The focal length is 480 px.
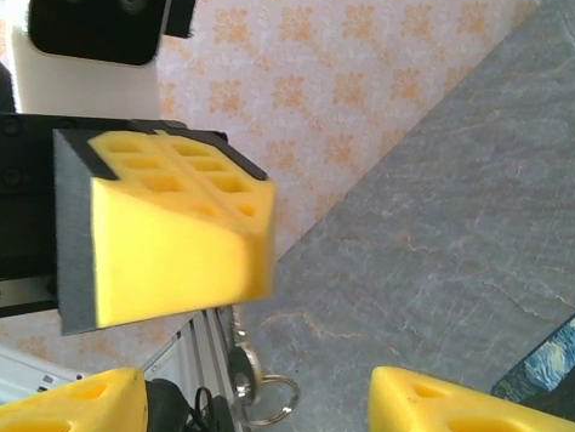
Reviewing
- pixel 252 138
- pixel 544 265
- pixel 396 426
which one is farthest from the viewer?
pixel 252 138

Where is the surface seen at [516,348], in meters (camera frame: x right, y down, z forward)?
(0.178, 0.104, 0.382)

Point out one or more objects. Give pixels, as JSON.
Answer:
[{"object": "key", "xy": [246, 363]}]

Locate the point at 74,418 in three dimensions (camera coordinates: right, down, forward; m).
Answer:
(-0.032, 0.030, 0.069)

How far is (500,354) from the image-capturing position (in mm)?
388

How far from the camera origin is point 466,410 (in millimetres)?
75

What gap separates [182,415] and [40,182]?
36.9cm

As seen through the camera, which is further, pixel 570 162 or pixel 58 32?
pixel 570 162

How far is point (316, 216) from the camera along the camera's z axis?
0.781 m

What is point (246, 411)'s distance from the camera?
0.539 m

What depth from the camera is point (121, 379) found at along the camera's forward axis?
0.082 meters

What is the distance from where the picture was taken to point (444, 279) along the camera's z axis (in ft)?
1.567

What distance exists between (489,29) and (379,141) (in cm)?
24.2

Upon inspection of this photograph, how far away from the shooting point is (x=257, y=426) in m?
0.496

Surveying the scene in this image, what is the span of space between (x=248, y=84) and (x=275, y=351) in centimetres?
37.0

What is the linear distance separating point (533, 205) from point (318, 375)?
0.891 ft

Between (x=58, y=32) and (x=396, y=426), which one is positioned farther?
(x=58, y=32)

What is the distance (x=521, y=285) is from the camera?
416 millimetres
